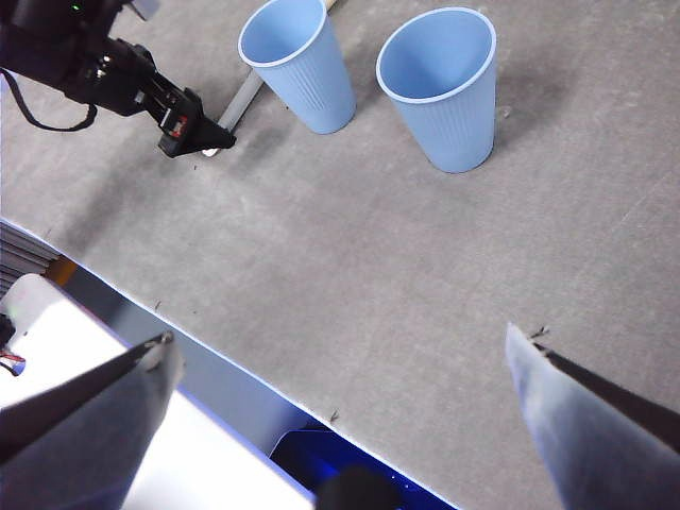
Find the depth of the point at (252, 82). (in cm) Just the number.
53.8

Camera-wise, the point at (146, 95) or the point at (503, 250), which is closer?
point at (503, 250)

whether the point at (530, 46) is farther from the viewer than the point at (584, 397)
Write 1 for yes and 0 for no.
1

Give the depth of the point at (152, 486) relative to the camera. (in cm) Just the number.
39.8

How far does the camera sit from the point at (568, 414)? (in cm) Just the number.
10.5

